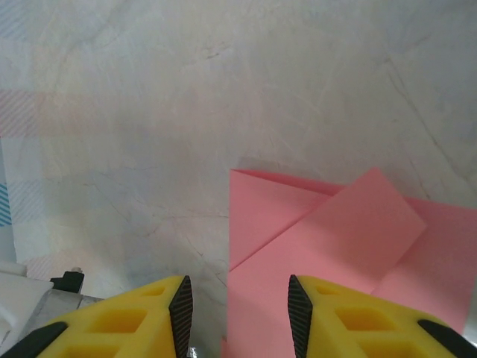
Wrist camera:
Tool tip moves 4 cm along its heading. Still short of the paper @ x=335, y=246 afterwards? no
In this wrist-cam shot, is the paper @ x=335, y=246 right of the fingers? yes
